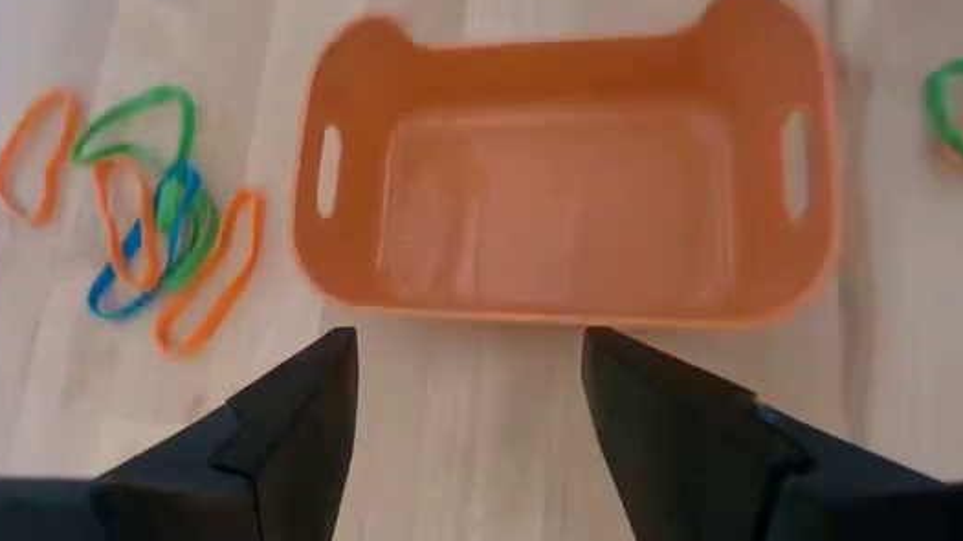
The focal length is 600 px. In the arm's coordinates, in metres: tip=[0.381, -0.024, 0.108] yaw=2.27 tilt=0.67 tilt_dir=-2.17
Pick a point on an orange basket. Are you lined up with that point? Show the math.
Orange basket: pixel (562, 173)
Where the gripper would land if lowered vertically: (513, 400)
Error right in the picture ≈ 0.024 m
Error up in the picture ≈ 0.084 m
Picture right, in the arm's axes = (cos(yaw), sin(yaw)) = (cos(2.27), sin(2.27)) = (-0.644, 0.765)
Picture up, in the arm's axes = (-sin(yaw), cos(yaw)) = (-0.765, -0.644)
Move = error right · picture right + error up · picture up = 0.024 · (-0.644, 0.765) + 0.084 · (-0.765, -0.644) = (-0.080, -0.036) m
Goal = tip + move = (0.381, -0.024) + (-0.080, -0.036) = (0.301, -0.060) m
Distance to move = √((-0.080)² + (-0.036)²) = 0.088 m
Lined up (within 0.02 m)? 0.088 ≥ 0.02, so no
